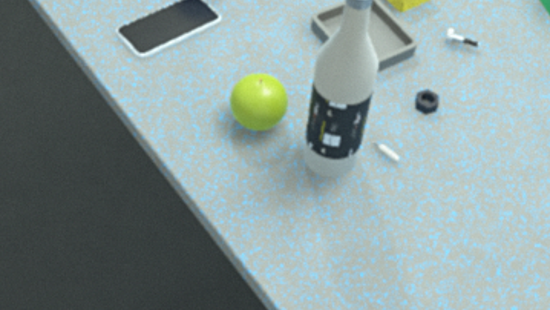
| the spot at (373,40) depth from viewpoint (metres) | 1.26 |
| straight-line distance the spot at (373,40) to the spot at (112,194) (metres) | 0.96 |
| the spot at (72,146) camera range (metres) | 2.10 |
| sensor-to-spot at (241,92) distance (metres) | 1.10 |
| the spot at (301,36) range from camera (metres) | 1.26 |
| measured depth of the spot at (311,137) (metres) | 1.06 |
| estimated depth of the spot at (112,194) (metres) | 2.02 |
